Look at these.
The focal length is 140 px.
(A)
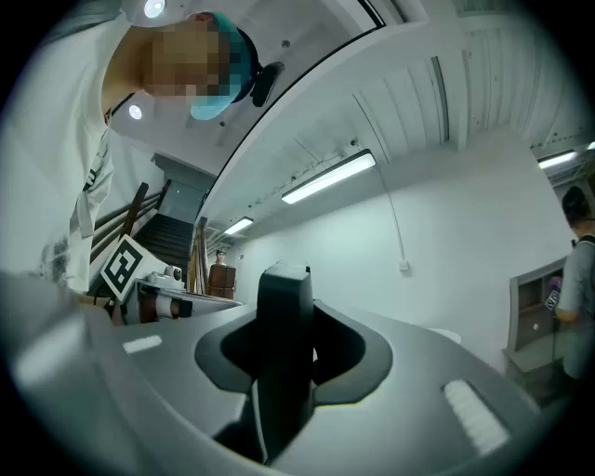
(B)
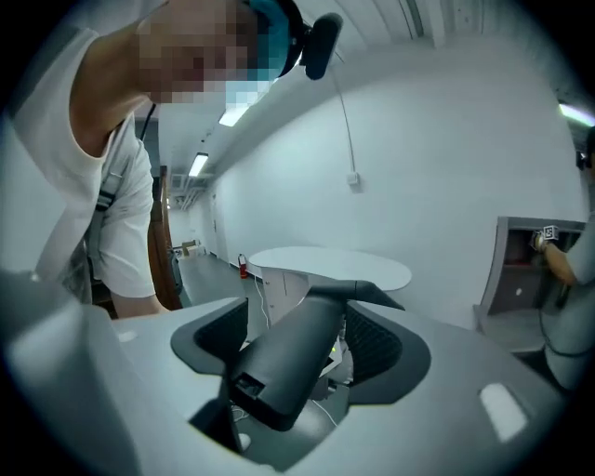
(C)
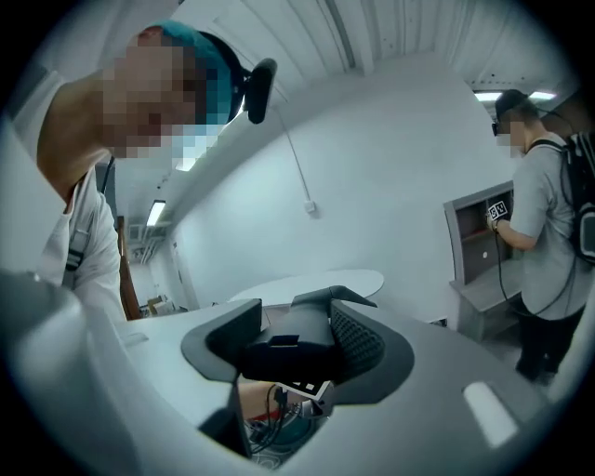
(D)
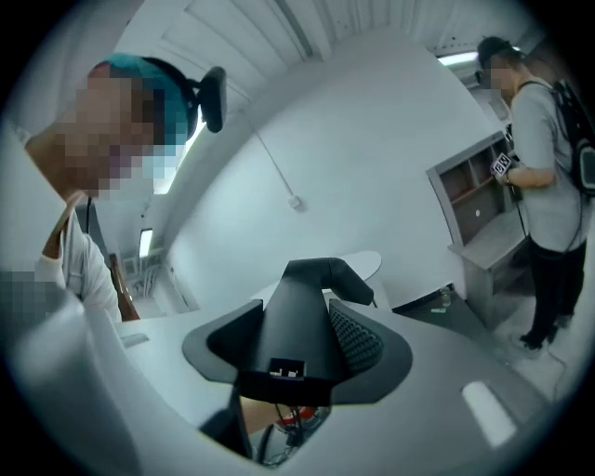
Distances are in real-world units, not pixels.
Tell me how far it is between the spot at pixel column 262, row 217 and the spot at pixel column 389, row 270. The distance is about 1.3 m.
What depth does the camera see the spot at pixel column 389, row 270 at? Somewhere near 1.0 m.
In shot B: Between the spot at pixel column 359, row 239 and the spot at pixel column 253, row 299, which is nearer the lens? Looks like the spot at pixel column 359, row 239.
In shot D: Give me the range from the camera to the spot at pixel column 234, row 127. 1.3 m.
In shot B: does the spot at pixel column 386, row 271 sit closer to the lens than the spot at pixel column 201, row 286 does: Yes.
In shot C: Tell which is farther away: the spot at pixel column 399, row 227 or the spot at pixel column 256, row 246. the spot at pixel column 256, row 246
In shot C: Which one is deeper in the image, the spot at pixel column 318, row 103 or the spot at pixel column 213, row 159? The spot at pixel column 213, row 159 is deeper.
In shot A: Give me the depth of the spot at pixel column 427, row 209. The camera is 1.2 m from the spot at pixel column 427, row 209.
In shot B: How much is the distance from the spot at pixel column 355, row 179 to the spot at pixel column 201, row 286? Roughly 3.3 m in a straight line.
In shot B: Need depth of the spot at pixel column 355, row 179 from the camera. Approximately 1.0 m.
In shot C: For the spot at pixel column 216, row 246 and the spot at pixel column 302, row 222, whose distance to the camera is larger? My answer is the spot at pixel column 216, row 246.
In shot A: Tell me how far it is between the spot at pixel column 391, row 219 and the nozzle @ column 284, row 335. About 1.8 m apart.
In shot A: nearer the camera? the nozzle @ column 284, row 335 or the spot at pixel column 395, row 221 The nozzle @ column 284, row 335 is closer to the camera.
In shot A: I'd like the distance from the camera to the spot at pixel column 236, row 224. The camera is 2.9 m from the spot at pixel column 236, row 224.
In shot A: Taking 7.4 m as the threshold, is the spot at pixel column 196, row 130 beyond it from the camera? No.
